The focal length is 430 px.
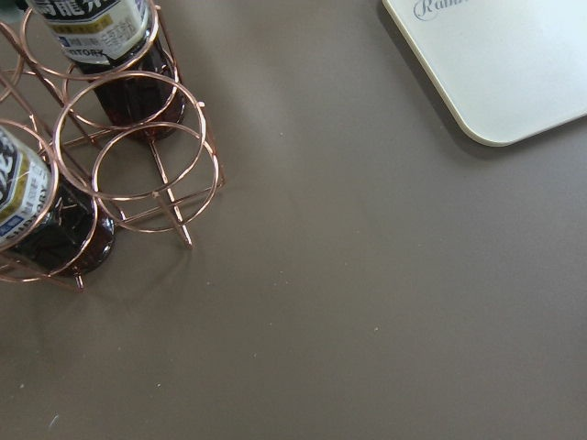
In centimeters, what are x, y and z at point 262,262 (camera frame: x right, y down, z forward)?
(-2.5, 3.3, 34.8)

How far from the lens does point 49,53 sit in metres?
0.402

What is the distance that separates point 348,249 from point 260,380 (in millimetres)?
124

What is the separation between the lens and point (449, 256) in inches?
14.08

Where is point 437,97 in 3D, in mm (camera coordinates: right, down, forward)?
(139, -121, 412)

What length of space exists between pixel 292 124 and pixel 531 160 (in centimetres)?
22.3

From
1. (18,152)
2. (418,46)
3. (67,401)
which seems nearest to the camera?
(18,152)

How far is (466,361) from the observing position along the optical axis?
330 millimetres

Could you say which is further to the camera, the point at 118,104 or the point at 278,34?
the point at 278,34

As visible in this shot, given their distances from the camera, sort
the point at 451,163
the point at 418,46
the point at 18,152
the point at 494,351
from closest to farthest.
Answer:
1. the point at 18,152
2. the point at 494,351
3. the point at 451,163
4. the point at 418,46

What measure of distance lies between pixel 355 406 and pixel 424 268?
4.82 inches

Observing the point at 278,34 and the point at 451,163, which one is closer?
the point at 451,163

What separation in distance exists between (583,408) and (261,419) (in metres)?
0.244

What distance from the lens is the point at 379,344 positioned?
331mm

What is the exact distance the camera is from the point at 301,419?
12.23 inches

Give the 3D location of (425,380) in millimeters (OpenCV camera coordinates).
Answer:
(100, 120, 324)

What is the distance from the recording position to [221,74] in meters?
0.407

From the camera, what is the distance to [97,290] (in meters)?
0.333

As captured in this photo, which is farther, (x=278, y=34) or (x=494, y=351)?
(x=278, y=34)

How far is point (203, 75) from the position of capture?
406 millimetres

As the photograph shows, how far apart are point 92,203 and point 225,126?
14.0 centimetres

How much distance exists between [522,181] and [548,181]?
0.99 inches

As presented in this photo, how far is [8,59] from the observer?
0.400 meters
